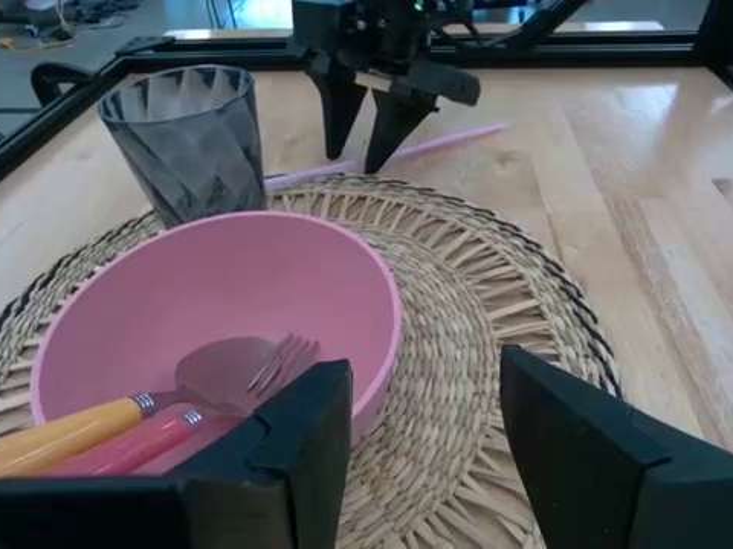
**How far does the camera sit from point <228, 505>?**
around 4.4 cm

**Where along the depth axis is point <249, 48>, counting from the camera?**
around 64.1 cm

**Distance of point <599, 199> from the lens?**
around 38.1 cm

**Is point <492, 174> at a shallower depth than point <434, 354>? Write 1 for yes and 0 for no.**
0

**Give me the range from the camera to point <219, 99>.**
around 31.9 cm

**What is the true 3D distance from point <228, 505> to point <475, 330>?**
around 25.3 cm

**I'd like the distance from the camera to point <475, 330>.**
around 28.4 cm

